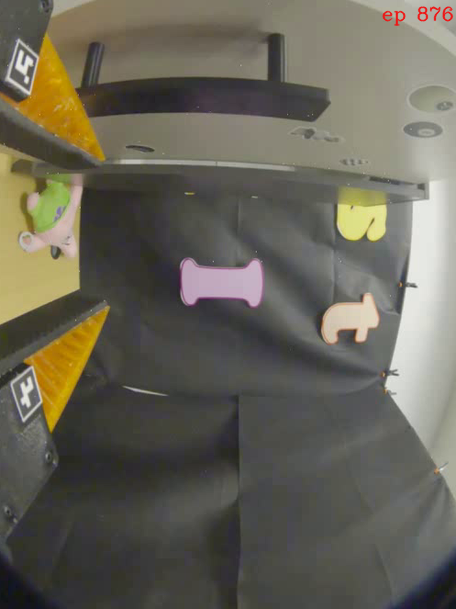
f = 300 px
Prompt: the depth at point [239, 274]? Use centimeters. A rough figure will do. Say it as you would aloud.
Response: One hundred four centimetres

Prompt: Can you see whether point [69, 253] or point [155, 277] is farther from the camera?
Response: Point [155, 277]

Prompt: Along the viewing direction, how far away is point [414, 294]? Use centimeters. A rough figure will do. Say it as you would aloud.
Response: One hundred eleven centimetres

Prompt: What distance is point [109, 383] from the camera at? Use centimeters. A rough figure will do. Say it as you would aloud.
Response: One hundred ten centimetres

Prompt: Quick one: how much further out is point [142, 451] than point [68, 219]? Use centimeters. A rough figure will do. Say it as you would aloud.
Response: Twenty-three centimetres

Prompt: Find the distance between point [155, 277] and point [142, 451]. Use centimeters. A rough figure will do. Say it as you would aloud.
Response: Sixty-one centimetres

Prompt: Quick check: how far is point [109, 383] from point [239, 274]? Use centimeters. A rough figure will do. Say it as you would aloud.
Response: Seventy-three centimetres

